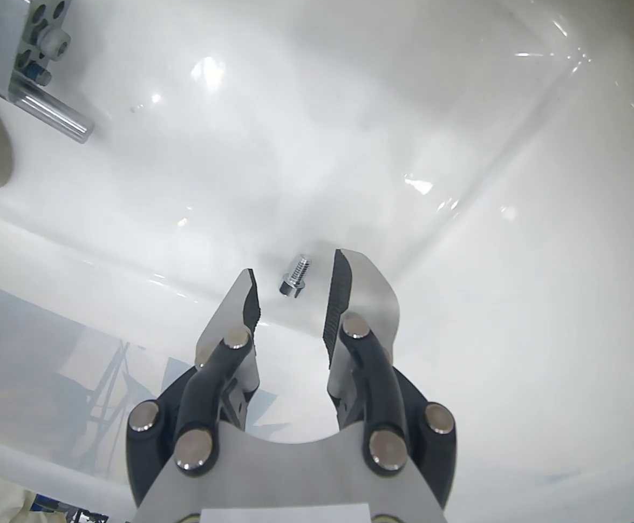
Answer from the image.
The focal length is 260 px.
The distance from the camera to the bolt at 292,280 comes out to 14.9 cm.
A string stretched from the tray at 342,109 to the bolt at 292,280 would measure 8.9 cm.
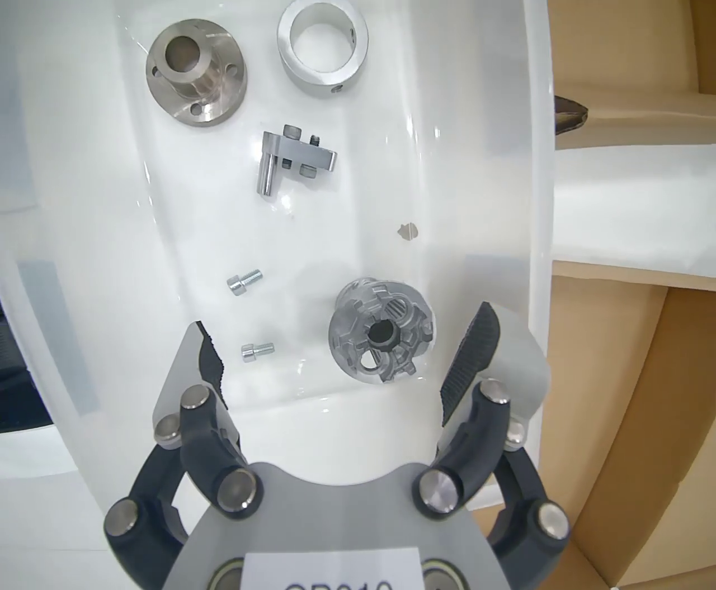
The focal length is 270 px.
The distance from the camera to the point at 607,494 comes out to 24.3 cm.
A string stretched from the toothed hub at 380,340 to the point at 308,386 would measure 9.6 cm.
